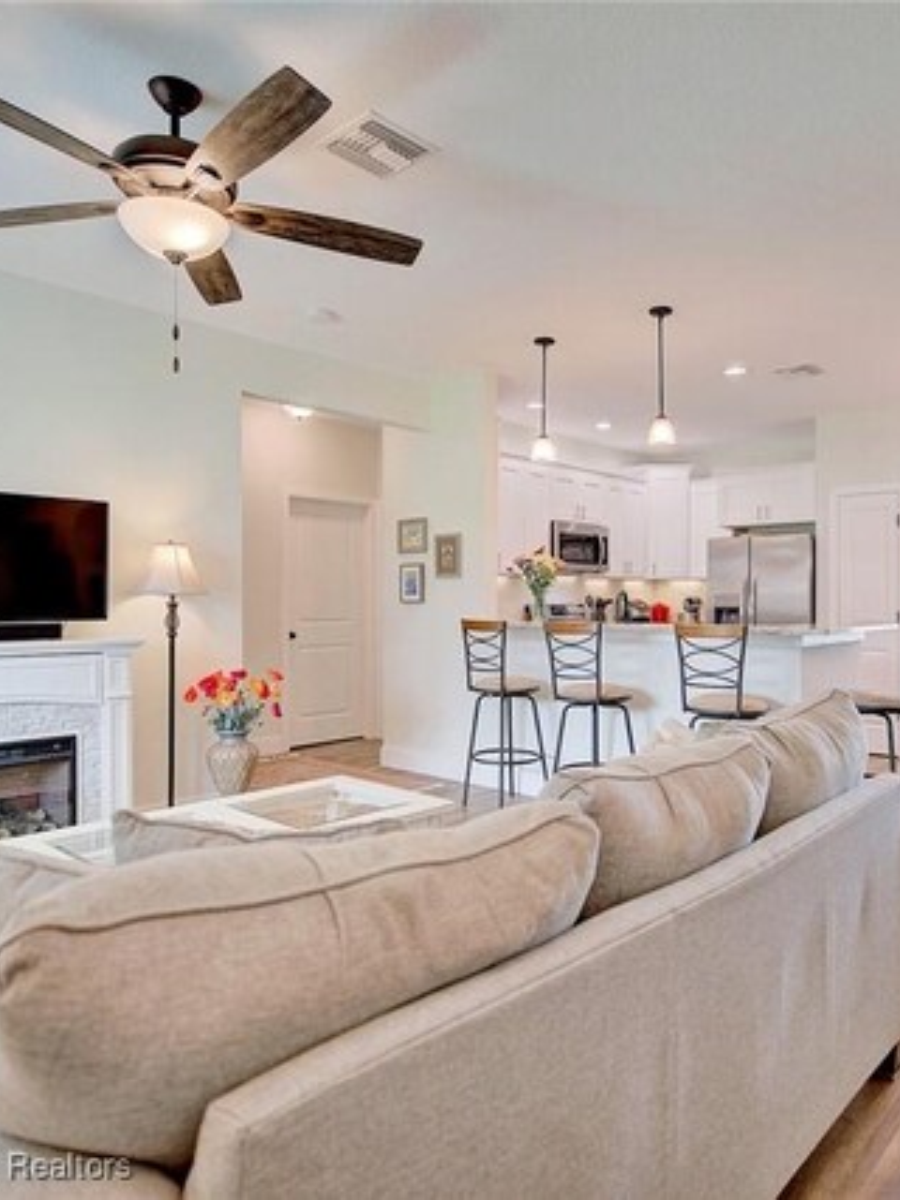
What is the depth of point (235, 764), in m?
3.854
